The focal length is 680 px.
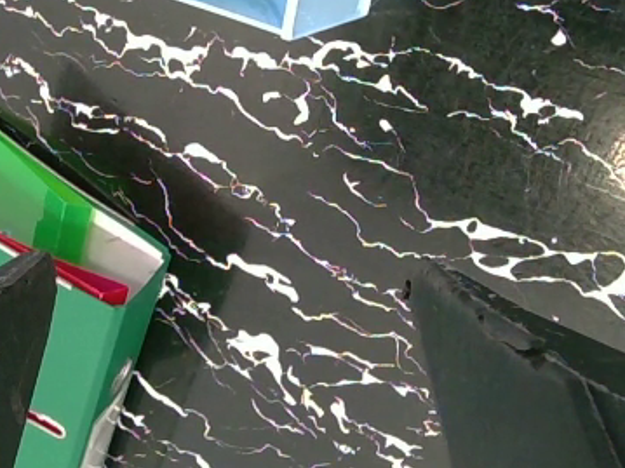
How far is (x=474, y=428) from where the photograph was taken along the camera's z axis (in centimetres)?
11.5

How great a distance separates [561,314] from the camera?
0.34 m

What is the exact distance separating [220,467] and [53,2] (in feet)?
1.14

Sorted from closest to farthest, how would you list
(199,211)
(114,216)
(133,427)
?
(199,211) < (114,216) < (133,427)

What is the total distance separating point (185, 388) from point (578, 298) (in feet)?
0.91

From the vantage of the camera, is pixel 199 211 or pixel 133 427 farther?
pixel 133 427

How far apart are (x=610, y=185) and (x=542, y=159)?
0.03 meters

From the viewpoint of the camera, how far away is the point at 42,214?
459mm

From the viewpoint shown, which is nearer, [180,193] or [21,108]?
[180,193]

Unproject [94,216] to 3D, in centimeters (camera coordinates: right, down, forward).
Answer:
(-15.1, -1.2, 45.9)

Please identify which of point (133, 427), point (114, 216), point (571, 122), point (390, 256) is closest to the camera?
point (571, 122)

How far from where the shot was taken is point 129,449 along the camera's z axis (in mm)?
545

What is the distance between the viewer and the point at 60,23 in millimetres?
431

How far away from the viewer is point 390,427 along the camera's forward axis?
411mm

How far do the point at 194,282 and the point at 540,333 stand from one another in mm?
365

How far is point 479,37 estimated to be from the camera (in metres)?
0.31

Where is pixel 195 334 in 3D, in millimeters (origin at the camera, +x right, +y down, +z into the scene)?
(-80, 68, 465)

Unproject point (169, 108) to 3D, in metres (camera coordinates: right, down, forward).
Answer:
(-0.089, -0.078, 0.411)

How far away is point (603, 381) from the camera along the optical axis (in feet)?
0.28

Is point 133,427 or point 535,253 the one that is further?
point 133,427

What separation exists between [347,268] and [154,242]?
14.2cm

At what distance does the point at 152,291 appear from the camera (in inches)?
17.51

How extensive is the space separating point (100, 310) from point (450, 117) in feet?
0.73
